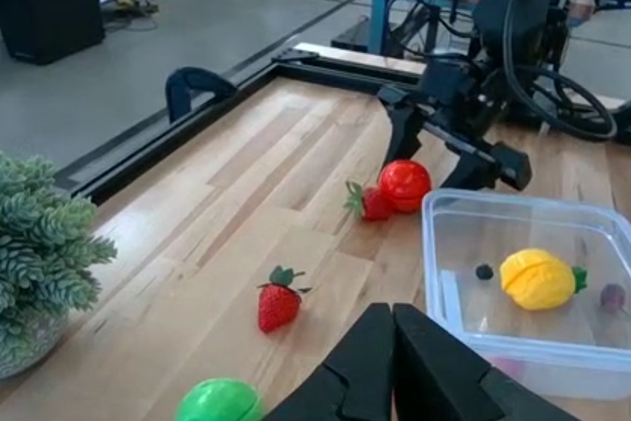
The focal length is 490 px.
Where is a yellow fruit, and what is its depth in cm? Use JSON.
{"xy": [540, 279], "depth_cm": 38.1}
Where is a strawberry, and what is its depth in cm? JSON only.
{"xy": [279, 306], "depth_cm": 36.5}
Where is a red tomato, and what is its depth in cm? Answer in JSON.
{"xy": [406, 179], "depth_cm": 47.8}
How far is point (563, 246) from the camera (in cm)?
44.9
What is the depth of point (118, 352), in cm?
34.5
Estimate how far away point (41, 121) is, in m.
2.484
